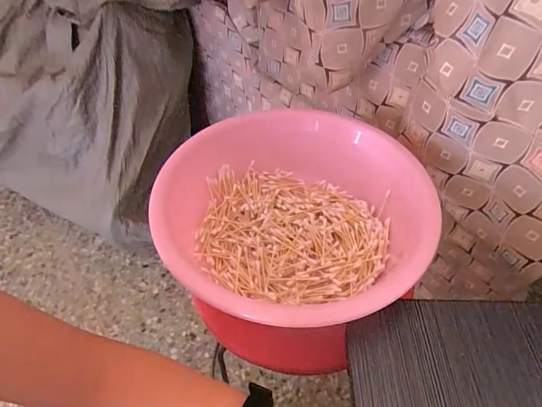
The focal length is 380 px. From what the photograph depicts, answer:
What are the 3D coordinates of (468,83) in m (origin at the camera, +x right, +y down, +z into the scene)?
(0.236, -0.144, 0.454)

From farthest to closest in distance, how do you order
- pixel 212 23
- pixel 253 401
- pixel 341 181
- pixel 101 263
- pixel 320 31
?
pixel 101 263 → pixel 212 23 → pixel 341 181 → pixel 320 31 → pixel 253 401

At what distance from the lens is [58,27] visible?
863 mm

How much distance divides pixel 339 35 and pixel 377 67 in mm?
115

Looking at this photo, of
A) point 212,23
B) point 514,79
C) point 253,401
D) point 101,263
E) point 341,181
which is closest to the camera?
point 253,401

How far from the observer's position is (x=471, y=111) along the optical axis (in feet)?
1.555

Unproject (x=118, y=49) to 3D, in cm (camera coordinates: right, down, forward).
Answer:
(-32.0, -32.3, 79.4)

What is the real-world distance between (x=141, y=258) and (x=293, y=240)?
63.4cm

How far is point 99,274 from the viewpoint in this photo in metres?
1.000

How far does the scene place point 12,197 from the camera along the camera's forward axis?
1.155 m

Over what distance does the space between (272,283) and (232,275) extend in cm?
5.3

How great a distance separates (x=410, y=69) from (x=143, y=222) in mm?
679

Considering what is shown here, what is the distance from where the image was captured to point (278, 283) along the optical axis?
18.90 inches

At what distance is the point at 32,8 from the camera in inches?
33.65

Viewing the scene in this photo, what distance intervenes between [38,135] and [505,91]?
0.914 meters

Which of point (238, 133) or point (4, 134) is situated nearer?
point (238, 133)

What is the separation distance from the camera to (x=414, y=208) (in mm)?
504

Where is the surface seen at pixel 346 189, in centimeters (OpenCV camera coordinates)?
(11.8, -2.1, 59.0)

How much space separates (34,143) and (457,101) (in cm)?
88.4

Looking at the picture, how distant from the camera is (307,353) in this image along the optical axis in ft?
1.417

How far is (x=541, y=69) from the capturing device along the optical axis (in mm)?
407

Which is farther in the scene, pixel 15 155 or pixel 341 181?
pixel 15 155
